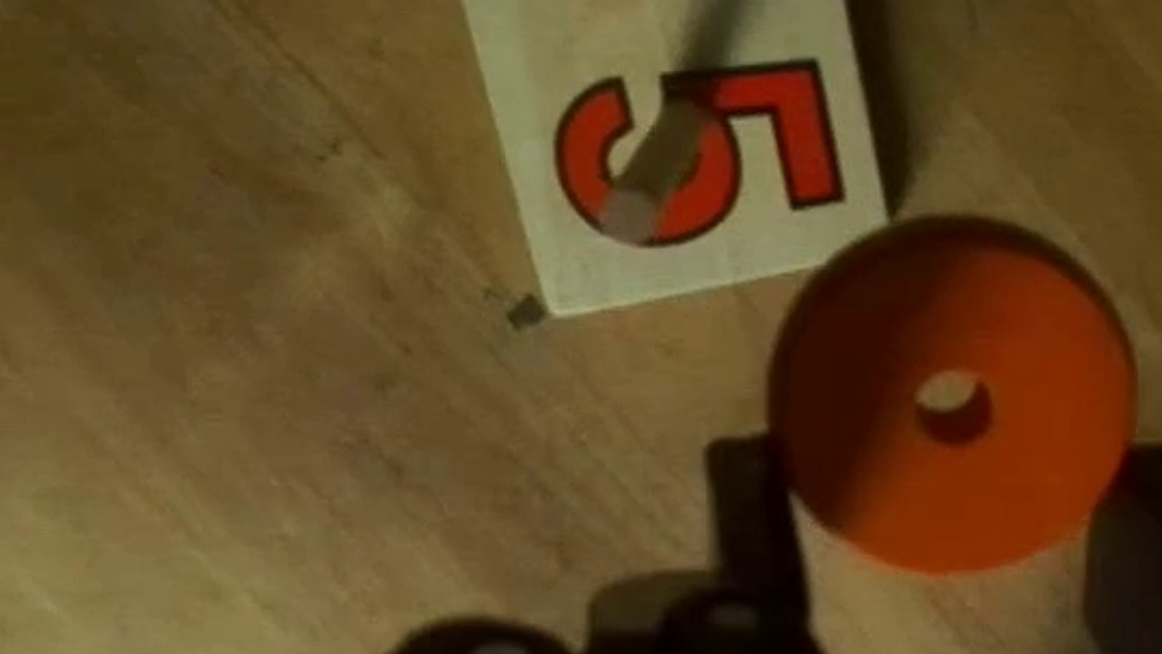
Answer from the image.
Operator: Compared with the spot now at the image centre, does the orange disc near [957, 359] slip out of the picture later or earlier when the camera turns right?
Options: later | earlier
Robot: later
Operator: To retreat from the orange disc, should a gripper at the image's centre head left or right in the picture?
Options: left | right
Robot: left
